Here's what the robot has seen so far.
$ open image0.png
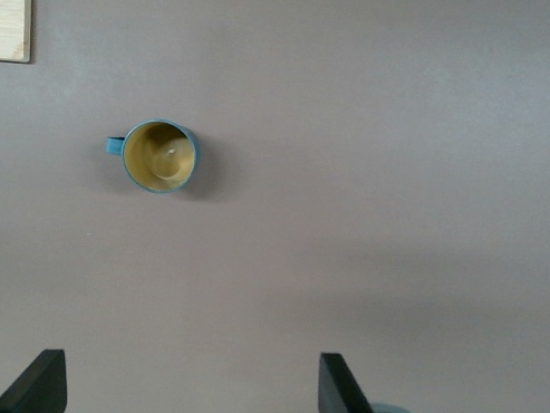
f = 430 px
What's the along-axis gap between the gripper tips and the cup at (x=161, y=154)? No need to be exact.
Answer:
422 mm
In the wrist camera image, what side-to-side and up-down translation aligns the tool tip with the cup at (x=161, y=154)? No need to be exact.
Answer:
69 mm to the left, 78 mm up
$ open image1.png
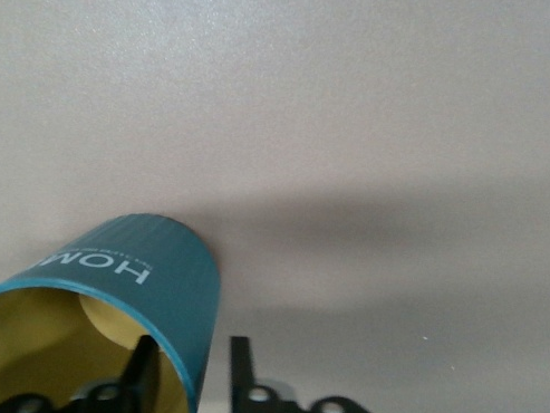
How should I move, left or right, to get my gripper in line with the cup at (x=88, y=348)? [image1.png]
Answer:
left
